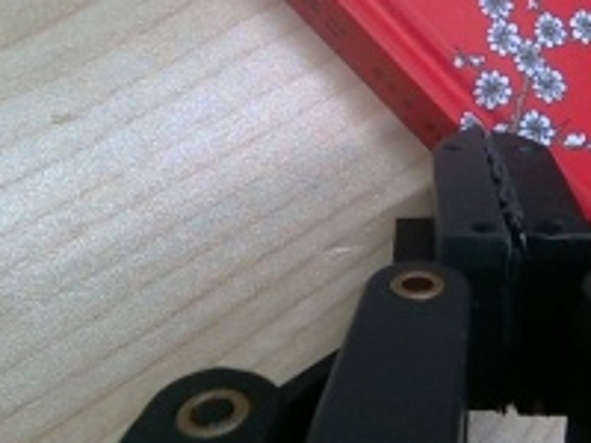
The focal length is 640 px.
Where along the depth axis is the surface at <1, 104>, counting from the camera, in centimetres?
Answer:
9.8
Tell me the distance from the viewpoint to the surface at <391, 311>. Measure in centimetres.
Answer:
6.6
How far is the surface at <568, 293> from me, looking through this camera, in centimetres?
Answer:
7.1
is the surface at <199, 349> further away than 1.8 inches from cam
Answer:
yep
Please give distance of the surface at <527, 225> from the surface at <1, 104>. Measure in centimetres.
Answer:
7.4
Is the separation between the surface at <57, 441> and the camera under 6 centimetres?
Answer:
nope
